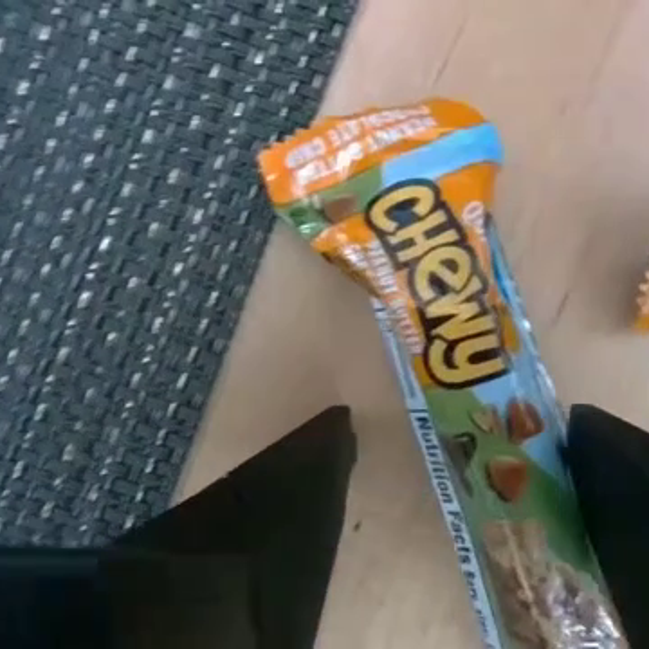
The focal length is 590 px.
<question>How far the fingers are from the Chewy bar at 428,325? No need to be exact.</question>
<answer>0.03 m</answer>
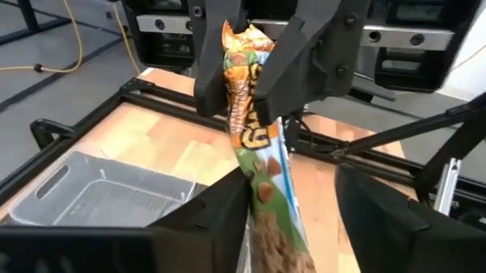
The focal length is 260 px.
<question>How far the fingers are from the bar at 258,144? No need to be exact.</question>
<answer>0.02 m</answer>
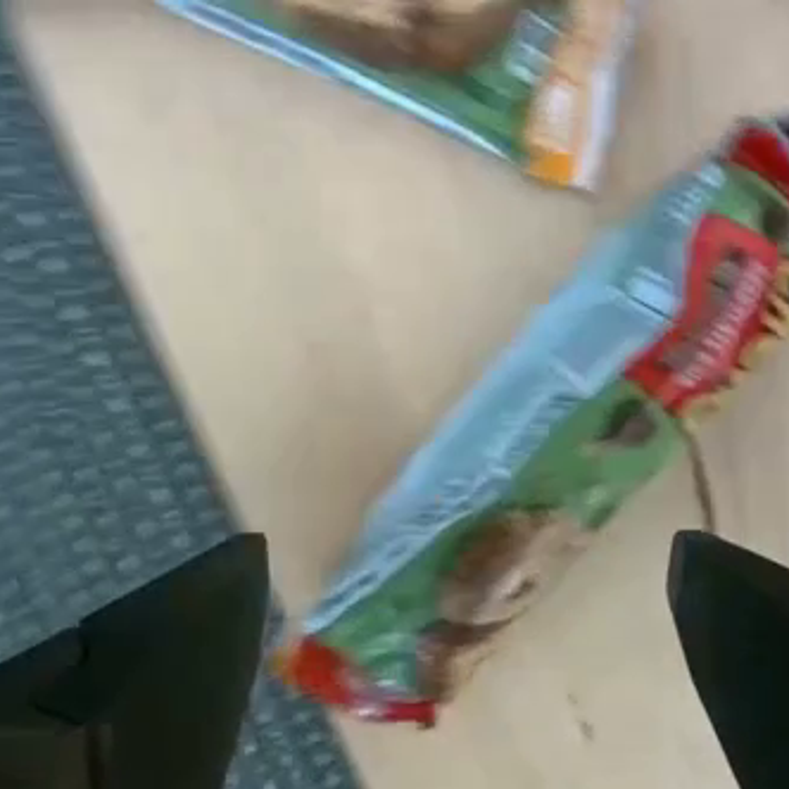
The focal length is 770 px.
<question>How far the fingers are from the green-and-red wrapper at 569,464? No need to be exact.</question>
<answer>0.03 m</answer>
